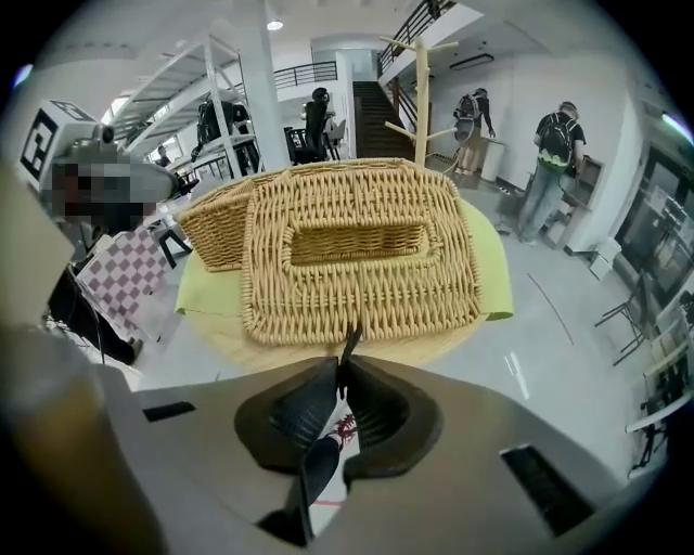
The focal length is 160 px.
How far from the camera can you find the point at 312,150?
61.26 inches

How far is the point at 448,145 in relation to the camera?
3.133 metres

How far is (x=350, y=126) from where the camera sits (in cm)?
241.3

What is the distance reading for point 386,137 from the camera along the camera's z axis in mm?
2942

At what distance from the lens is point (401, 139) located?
2964 millimetres

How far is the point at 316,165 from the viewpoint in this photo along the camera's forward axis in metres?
0.227

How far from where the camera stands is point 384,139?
2927mm

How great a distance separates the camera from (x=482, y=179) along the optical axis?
2111 mm

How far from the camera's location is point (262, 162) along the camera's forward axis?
1332 mm
